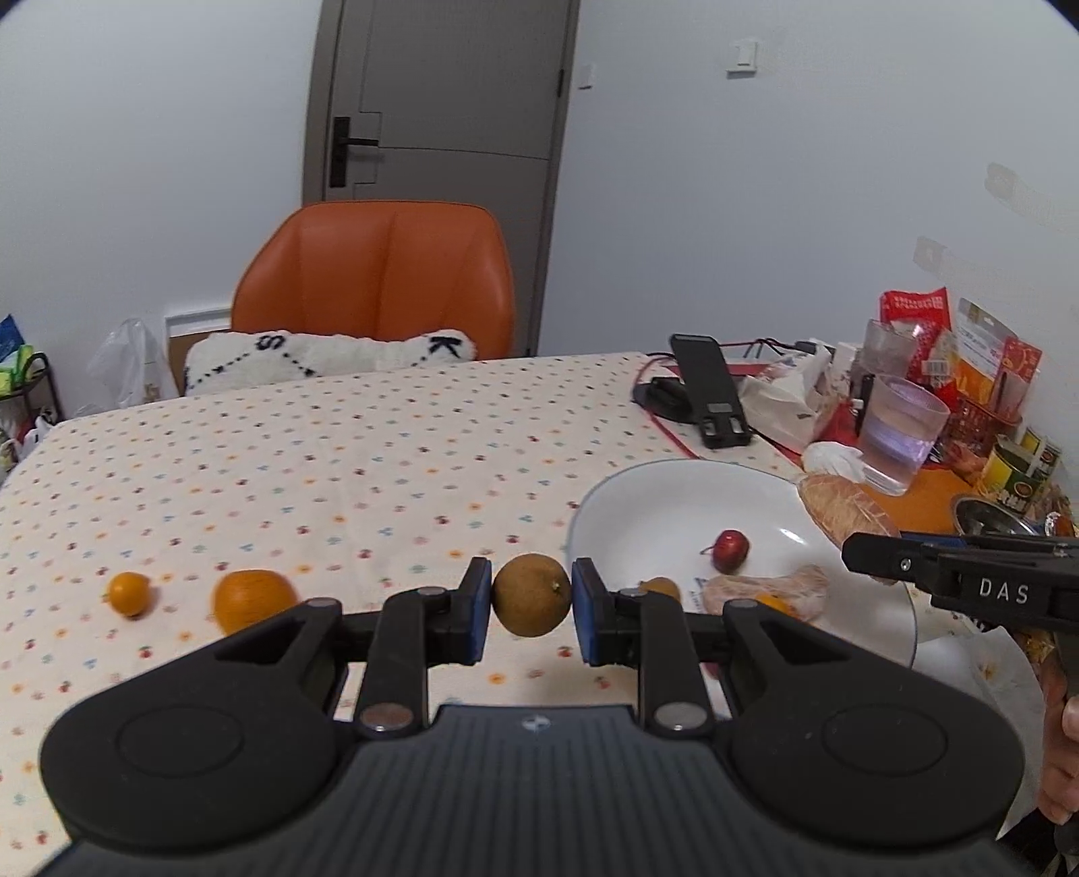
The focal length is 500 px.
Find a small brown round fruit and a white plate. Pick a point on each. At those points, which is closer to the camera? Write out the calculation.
Small brown round fruit: pixel (531, 594), depth: about 13.9 cm
White plate: pixel (648, 500), depth: about 30.8 cm
Depths: 13.9 < 30.8
Answer: small brown round fruit
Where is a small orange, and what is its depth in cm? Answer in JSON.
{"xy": [129, 594], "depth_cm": 19.3}
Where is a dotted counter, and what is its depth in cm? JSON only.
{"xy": [338, 459], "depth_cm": 35.3}
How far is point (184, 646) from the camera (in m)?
0.193
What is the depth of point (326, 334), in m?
0.775
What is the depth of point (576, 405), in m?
0.471
